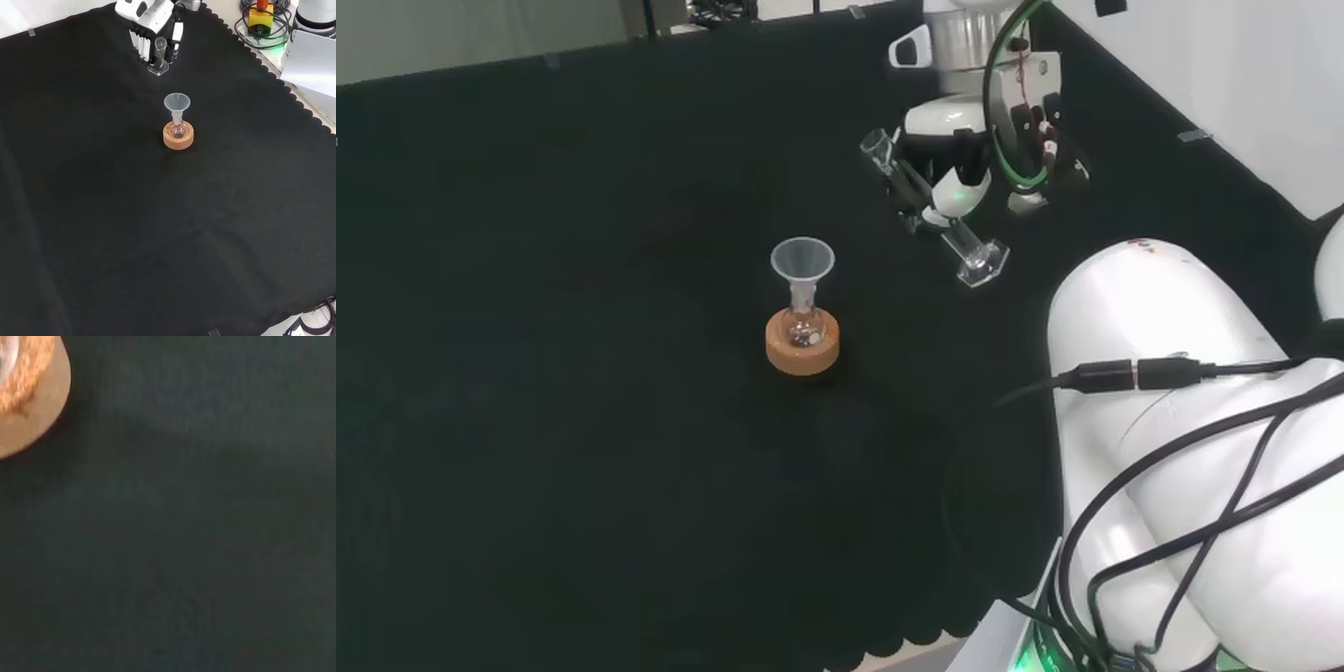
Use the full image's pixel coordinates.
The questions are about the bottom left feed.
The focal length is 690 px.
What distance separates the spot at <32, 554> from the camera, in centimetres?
27.4 cm

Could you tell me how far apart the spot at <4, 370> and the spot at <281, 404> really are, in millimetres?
114 mm

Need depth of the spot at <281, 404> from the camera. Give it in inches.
11.5 in

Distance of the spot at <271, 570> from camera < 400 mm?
yep

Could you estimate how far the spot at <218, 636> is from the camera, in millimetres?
255 mm

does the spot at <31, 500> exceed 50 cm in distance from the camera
nope

